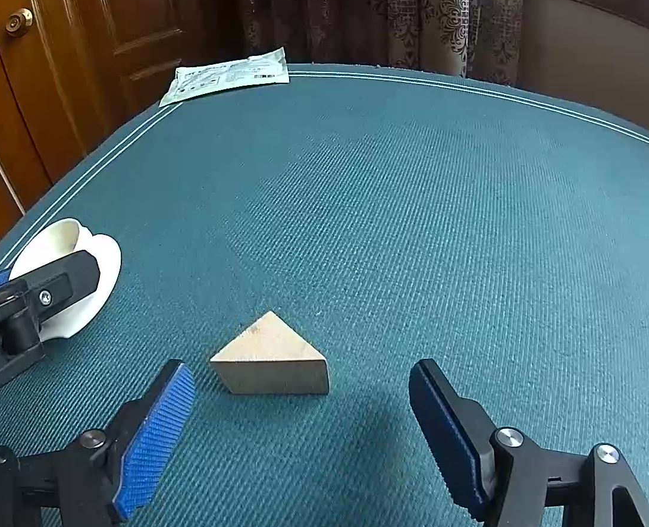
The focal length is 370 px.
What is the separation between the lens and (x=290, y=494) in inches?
4.17

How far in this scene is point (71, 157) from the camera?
0.776m

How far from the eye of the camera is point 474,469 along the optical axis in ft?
0.218

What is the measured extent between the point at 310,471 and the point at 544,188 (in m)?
0.213

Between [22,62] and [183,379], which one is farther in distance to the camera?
[22,62]

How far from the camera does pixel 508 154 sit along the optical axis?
0.233 meters

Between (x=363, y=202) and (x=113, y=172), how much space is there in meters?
0.208

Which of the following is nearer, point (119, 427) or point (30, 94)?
point (119, 427)

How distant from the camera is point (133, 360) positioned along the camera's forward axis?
144 millimetres

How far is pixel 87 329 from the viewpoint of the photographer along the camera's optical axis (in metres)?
0.157

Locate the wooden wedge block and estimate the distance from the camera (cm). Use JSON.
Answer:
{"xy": [271, 357], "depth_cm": 11.1}

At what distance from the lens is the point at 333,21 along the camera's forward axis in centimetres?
59.0

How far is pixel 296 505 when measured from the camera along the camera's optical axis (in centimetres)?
10.3

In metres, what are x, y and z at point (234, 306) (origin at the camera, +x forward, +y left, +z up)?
(0.163, 0.041, -0.019)

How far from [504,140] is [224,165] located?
8.27 inches

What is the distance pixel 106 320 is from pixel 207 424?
0.269 ft

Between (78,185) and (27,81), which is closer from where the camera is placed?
(78,185)

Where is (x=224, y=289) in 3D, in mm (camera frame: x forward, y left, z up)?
(170, 47, -13)
